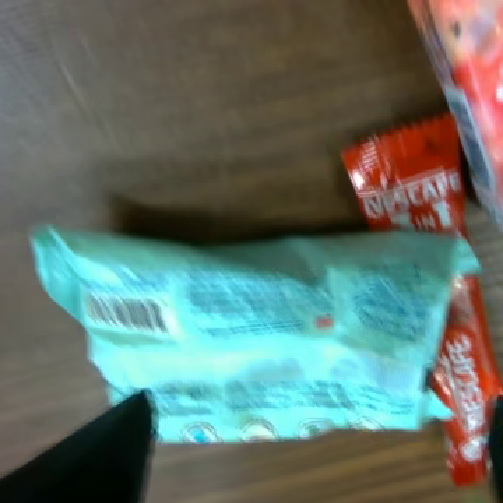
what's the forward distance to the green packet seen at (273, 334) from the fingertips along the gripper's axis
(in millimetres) 38 mm from the fingertips.
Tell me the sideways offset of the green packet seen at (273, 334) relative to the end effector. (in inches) Close to 0.5 in left.
